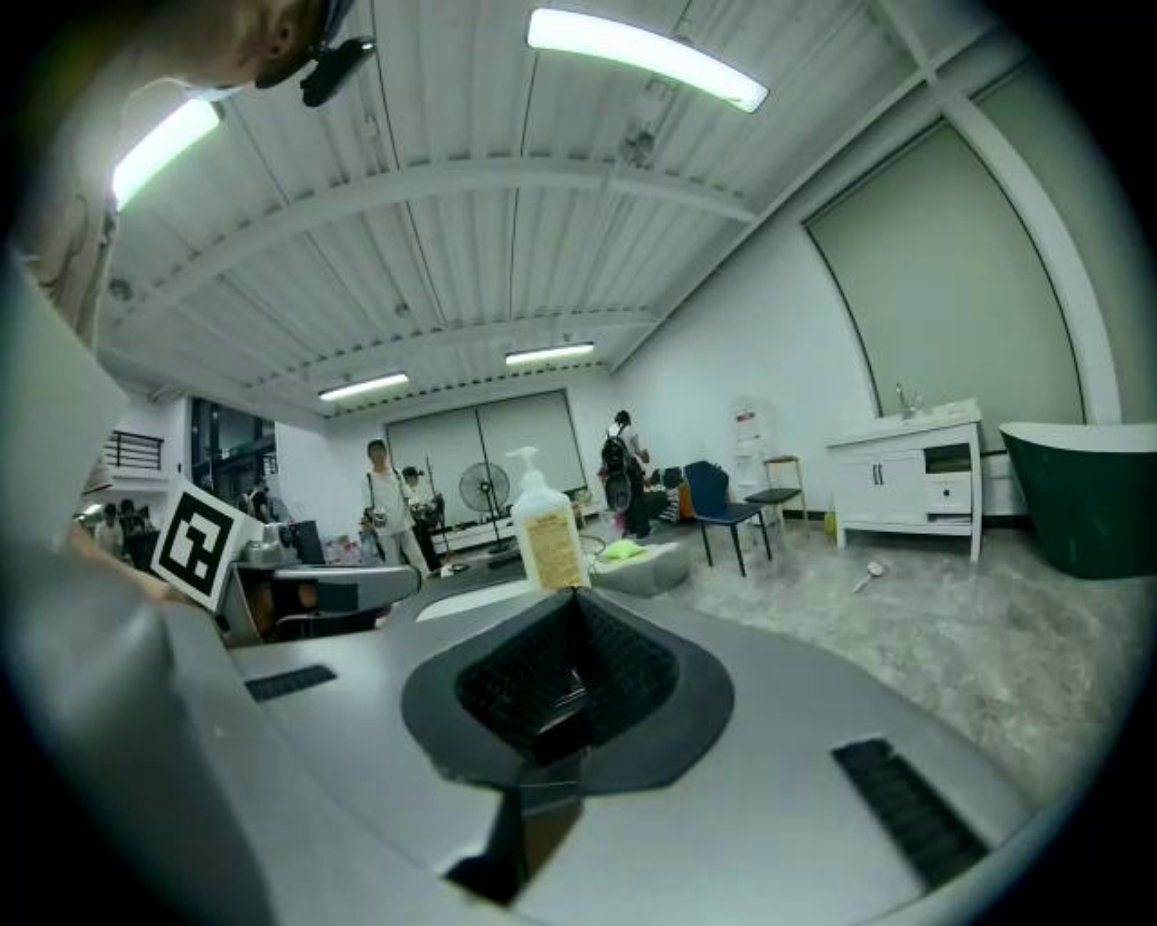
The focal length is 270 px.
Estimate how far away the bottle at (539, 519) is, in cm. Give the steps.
True span ≈ 9.7 cm
Edge pixels: (514, 526), (572, 512)
Span in the image = sqrt((572 - 514)^2 + (526 - 512)^2) = 60 px
Depth = focal length * true span / span in the image = 270 * 9.7 / 60 = 43.6 cm
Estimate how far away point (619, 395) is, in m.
5.104
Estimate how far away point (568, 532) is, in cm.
44.1
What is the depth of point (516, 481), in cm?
467.9
